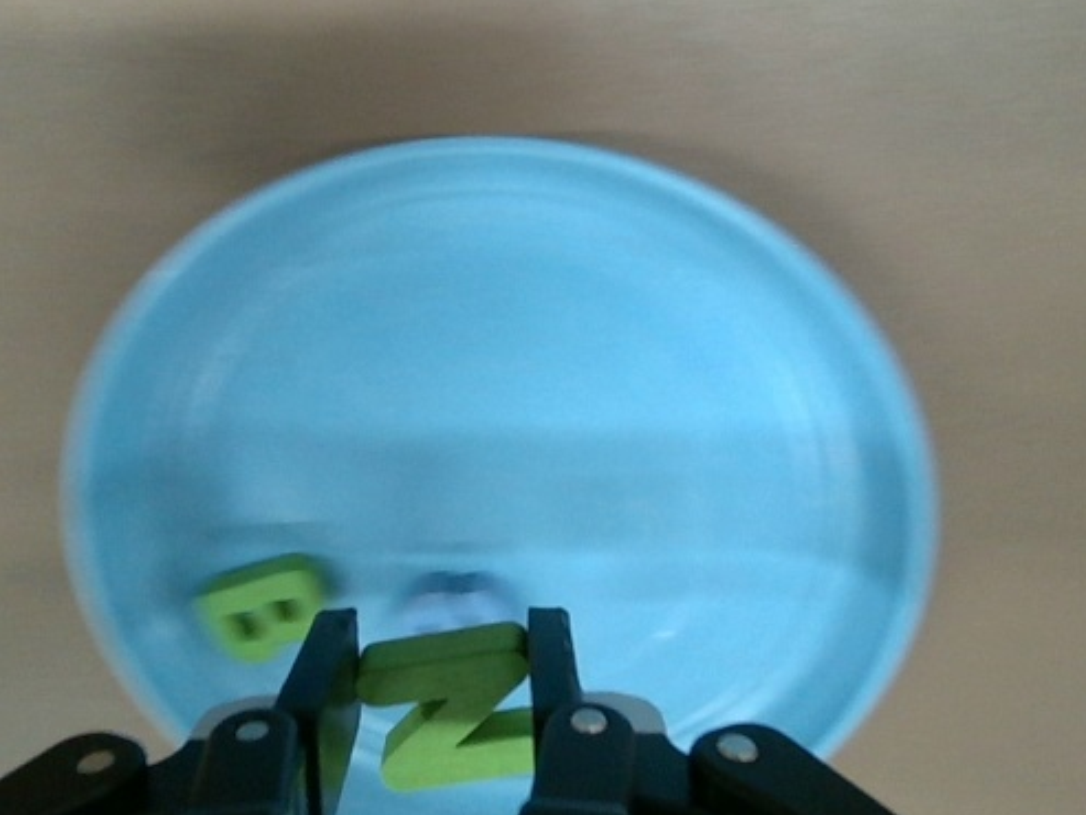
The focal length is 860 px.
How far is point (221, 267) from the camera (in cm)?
18.4
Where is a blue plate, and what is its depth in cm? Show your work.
Location: (498, 375)
Opposite edges: (70, 429), (929, 452)
Size in the image = sqrt((929 - 70)^2 + (452 - 429)^2) = 859 px
Actual size ≈ 18.9 cm
Distance = focal length * actual size / size in the image = 860 * 18.9 / 859 = 18.9 cm
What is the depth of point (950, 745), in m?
0.24
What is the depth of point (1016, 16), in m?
0.17
